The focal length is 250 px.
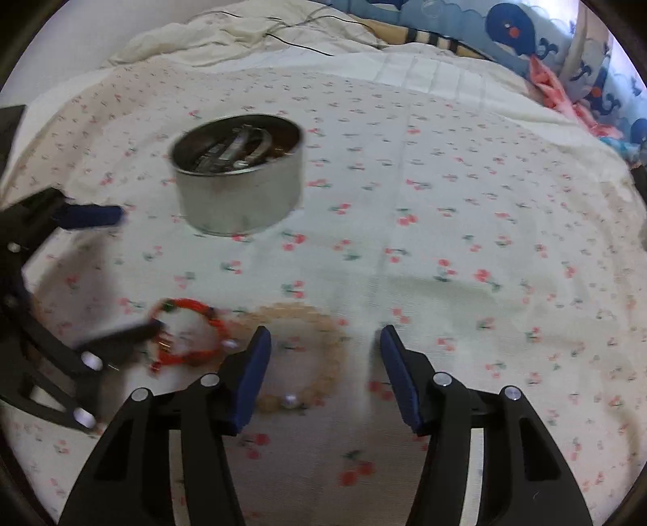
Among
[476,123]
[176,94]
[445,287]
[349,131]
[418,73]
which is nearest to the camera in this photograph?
[445,287]

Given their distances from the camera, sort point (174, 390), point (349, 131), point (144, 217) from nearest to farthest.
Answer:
point (174, 390) → point (144, 217) → point (349, 131)

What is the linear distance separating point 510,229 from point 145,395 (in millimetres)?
240

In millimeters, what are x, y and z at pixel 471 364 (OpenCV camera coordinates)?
(81, 51, 113)

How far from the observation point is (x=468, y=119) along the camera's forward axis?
0.880 feet

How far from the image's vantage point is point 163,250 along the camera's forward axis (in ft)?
0.47

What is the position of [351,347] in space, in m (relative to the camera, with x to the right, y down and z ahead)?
(0.013, 0.037, 0.118)

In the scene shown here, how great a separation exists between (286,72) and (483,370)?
20.73 inches

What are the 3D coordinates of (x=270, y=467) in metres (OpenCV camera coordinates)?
(-0.024, 0.086, 0.082)

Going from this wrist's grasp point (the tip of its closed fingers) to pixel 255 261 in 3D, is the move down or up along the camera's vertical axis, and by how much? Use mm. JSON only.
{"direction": "up", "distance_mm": 42}

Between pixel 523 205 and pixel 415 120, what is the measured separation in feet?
0.54

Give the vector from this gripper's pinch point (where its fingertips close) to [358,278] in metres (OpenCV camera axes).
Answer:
(0.017, -0.033, 0.006)

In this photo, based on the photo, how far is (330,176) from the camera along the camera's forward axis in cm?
18.7

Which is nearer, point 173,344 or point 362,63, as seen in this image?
point 173,344

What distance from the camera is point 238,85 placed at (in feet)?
1.02

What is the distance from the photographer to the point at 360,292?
0.431 ft

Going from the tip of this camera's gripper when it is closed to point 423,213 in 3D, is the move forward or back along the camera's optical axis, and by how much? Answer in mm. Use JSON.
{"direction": "forward", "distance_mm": 32}

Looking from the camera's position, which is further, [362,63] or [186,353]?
[362,63]

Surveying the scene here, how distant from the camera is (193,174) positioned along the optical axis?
12.0cm

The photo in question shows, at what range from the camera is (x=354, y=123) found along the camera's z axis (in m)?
0.24

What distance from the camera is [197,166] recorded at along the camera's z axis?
0.570 feet

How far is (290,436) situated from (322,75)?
490 millimetres

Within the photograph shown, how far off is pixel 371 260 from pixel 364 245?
0.038 feet

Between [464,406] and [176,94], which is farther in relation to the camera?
[176,94]

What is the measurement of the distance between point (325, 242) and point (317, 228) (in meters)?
0.01

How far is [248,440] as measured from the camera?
0.297 feet

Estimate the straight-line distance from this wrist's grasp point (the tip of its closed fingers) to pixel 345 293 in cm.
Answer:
2.7
